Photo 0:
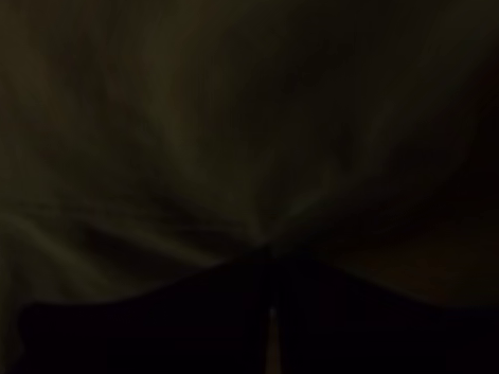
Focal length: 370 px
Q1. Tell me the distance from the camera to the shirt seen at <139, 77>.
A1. 7.3 cm

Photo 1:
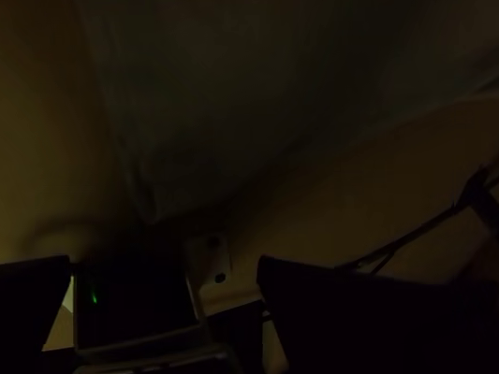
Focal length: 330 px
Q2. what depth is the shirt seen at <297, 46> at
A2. 13.0 cm

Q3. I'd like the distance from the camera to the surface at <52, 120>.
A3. 10.9 cm

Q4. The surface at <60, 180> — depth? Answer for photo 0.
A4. 9.3 cm

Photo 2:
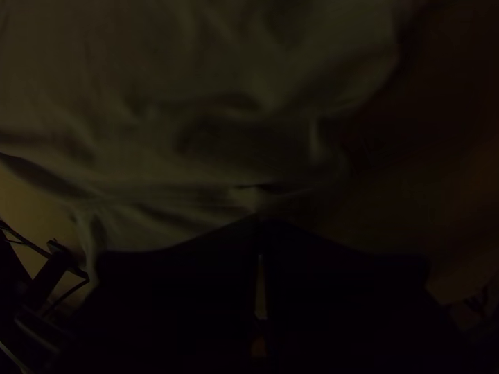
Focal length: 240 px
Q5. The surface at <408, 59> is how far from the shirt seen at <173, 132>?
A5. 13.2 cm

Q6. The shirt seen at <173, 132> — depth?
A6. 11.2 cm

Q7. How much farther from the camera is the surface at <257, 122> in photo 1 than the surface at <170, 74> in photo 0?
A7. 7.5 cm

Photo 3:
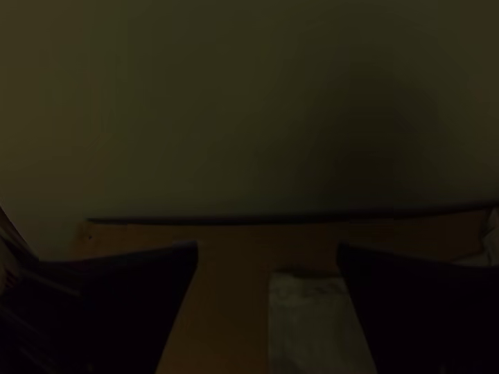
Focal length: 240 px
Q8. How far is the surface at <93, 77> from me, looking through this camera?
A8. 19.2 cm

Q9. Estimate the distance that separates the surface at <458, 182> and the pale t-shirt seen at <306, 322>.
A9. 38.6 cm

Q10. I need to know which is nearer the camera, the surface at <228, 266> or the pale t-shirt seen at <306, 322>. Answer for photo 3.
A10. the pale t-shirt seen at <306, 322>

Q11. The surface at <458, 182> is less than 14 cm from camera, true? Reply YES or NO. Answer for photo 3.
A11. NO

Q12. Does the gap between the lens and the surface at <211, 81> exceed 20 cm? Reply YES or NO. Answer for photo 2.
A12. NO

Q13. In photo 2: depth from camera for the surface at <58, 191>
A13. 14.0 cm

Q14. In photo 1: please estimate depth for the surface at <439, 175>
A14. 25.0 cm

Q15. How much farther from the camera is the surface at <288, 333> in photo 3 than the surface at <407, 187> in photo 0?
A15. 16.4 cm

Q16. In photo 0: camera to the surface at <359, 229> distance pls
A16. 8.7 cm

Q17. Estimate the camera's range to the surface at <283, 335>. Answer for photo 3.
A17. 24.0 cm

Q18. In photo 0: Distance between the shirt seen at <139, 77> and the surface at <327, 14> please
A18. 4.1 cm

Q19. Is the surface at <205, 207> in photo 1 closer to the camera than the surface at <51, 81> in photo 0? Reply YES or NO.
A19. NO

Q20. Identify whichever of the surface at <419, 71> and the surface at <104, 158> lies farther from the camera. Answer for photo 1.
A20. the surface at <419, 71>

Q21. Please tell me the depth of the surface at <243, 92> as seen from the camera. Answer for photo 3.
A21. 22.5 cm

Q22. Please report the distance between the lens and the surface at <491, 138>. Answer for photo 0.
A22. 6.9 cm

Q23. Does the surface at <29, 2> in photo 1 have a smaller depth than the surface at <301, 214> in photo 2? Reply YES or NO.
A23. YES

